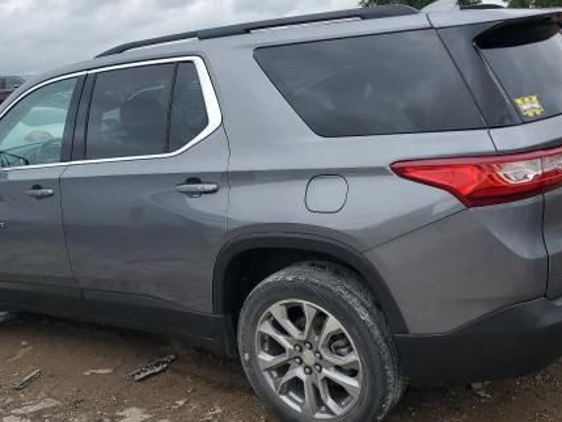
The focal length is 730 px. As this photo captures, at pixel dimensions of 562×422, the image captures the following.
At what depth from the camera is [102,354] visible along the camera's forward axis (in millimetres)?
4455

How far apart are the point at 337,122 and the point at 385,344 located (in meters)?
0.91

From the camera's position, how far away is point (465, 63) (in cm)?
274

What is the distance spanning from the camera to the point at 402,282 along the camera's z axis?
2.76 metres

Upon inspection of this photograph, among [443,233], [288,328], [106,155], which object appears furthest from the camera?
[106,155]

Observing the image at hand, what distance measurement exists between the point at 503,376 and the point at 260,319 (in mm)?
1038

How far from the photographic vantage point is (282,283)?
3065 millimetres

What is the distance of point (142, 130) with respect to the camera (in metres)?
3.63

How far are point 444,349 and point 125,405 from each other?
179 cm

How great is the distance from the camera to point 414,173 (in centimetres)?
270

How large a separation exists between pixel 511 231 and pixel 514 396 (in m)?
1.19

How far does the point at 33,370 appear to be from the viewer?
4.35 m

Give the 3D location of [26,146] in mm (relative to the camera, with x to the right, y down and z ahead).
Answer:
(-1507, -384, 4287)

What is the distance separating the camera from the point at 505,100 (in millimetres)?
2693

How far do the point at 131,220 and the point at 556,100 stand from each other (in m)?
1.99

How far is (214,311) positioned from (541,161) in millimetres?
1611

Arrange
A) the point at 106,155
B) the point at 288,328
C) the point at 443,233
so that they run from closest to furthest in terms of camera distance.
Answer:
the point at 443,233, the point at 288,328, the point at 106,155

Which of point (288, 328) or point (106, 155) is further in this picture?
point (106, 155)

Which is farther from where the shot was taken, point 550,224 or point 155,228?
point 155,228

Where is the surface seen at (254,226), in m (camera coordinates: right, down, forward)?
(-0.11, 0.06, 3.08)

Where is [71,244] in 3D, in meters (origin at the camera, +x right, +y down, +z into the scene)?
(-1.13, 0.18, 3.90)

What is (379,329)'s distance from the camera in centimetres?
289

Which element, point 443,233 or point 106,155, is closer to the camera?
point 443,233
